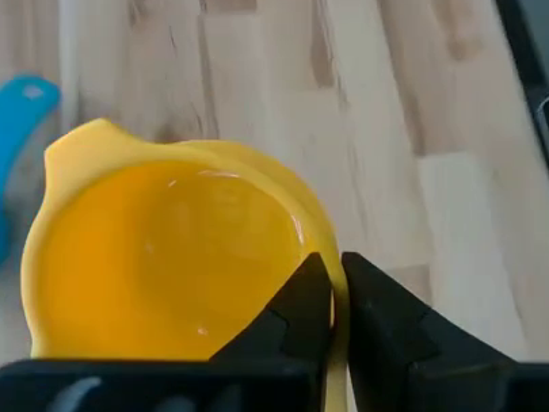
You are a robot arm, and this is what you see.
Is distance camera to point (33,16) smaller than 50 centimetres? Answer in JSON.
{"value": true}
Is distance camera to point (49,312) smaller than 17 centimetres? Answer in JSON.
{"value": true}
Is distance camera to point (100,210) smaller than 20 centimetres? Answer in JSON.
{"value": true}
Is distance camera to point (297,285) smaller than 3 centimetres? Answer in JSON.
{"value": false}
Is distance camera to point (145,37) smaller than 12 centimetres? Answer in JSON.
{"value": false}
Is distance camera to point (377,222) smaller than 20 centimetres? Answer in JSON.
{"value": false}
